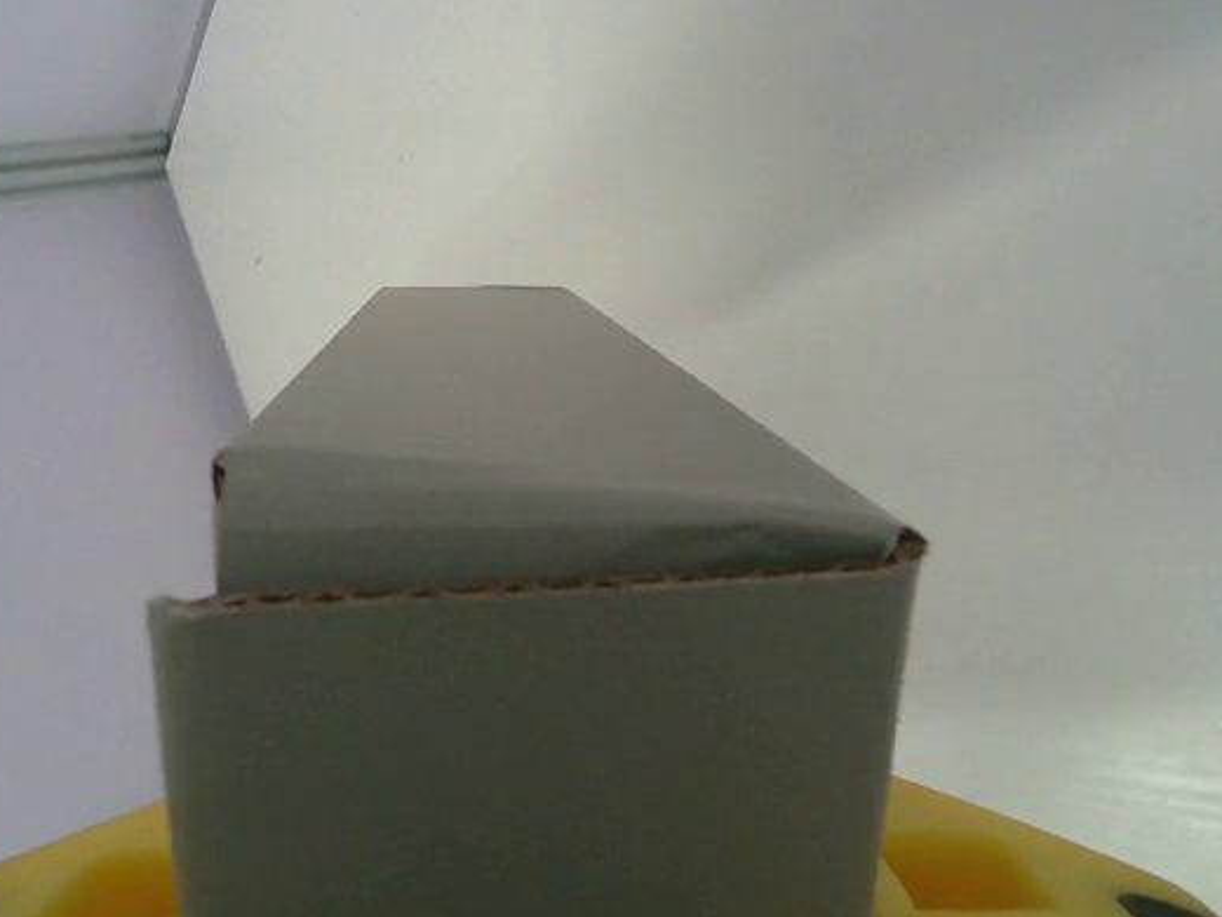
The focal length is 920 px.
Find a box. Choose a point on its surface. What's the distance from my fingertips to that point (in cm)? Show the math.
Where the fingertips would meet: pixel (543, 797), depth ≈ 9.4 cm
Box: pixel (532, 697), depth ≈ 5.1 cm
Ahead = object depth - fingertip depth = 5.1 - 9.4 = -4.3 cm
Right of the fingertips ≈ -0.1 cm
Down from the fingertips ≈ -2.2 cm
Straight-line distance = √(ahead² + right² + down²) = √((-4.3)² + (-0.1)² + (-2.2)²) = 4.8 cm
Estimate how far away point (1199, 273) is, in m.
0.188
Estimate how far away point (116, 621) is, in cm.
71.2
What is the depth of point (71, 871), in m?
0.068
